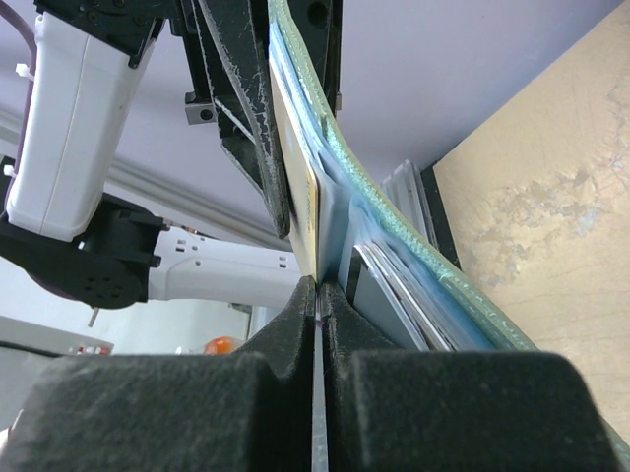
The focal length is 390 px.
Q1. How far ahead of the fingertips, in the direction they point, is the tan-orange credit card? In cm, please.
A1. 1.8

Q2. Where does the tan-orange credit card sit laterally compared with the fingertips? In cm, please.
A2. 0.6 left

